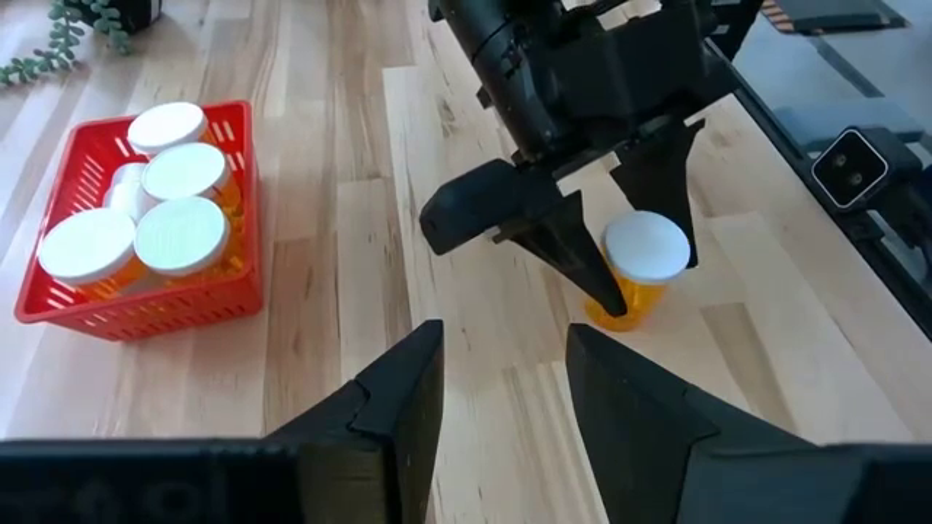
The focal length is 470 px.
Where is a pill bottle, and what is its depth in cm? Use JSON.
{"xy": [190, 246], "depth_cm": 23.8}
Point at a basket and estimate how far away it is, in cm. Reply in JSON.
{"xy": [134, 318], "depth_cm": 25.4}
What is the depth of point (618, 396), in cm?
7.8
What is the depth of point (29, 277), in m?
0.238
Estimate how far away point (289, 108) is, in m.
0.408
